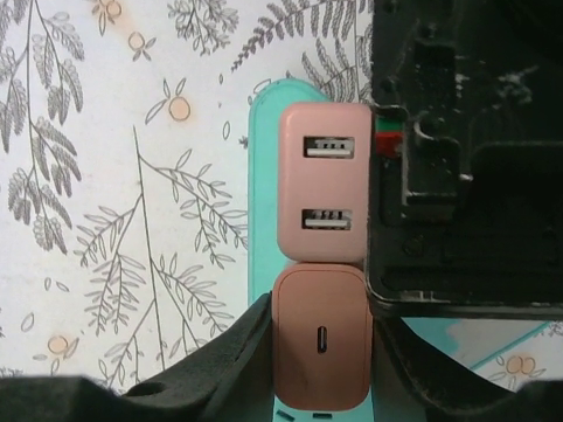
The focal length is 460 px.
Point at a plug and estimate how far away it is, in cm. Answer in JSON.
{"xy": [322, 366], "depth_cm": 12.3}
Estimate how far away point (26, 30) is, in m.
0.16
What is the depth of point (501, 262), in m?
0.08
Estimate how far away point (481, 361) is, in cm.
22.4
